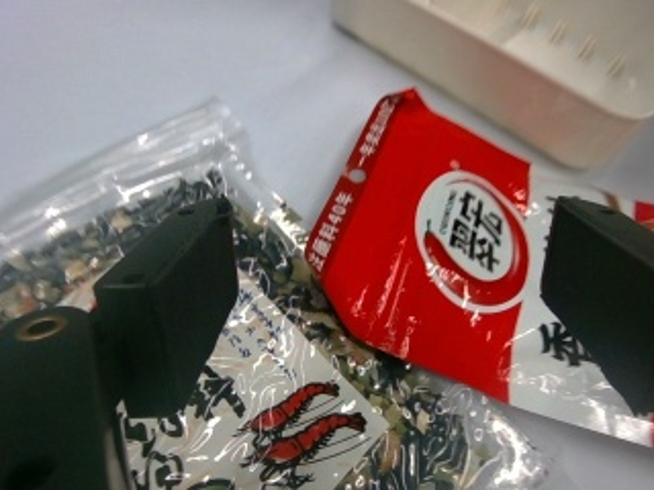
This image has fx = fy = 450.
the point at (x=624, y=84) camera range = 31.0 centimetres
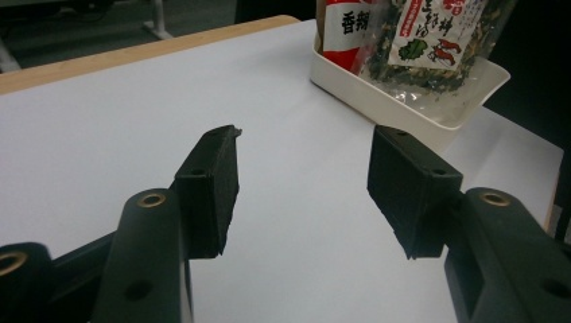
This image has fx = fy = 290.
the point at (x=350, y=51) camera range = 40.4 centimetres
